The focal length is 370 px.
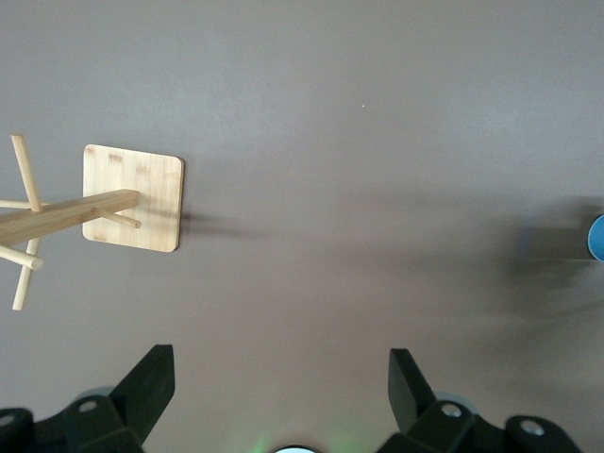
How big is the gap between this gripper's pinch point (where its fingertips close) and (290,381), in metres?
0.548

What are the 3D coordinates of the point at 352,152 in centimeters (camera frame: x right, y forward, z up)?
(7.6, 58.2, 12.4)

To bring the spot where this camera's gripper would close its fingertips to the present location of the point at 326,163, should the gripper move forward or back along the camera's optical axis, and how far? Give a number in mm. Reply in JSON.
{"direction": "forward", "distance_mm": 422}

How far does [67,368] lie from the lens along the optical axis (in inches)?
26.66

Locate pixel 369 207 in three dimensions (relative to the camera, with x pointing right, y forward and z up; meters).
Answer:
(0.105, 0.599, 0.038)

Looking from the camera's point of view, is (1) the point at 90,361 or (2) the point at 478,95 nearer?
(2) the point at 478,95

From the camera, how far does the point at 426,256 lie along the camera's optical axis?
0.613 metres

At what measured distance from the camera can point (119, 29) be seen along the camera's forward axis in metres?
0.554

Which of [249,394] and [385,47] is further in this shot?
[249,394]

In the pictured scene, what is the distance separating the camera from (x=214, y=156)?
589mm

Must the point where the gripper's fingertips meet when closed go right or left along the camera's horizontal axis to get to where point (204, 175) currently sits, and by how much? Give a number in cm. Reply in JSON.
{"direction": "left", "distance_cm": 15.4}

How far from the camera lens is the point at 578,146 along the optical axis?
570 millimetres

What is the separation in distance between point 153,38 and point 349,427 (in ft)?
2.457

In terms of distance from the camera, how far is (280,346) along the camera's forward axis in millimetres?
655

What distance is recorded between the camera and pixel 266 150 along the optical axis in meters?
0.585

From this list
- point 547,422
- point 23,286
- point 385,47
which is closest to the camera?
point 547,422

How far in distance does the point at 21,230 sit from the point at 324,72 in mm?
441

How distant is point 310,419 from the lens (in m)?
0.683

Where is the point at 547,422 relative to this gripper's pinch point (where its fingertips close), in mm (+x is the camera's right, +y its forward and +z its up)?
(81, -59, 7)

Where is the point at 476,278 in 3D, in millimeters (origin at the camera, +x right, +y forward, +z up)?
(291, 618, -82)

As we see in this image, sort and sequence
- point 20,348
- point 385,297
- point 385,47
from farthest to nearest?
point 20,348, point 385,297, point 385,47

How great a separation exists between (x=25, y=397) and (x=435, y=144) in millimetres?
874

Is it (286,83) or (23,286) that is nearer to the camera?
(23,286)

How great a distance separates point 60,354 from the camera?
2.202 ft

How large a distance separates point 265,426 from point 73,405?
2.183 ft

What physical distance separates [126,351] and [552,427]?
2.325 ft

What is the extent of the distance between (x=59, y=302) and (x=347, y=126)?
590 mm
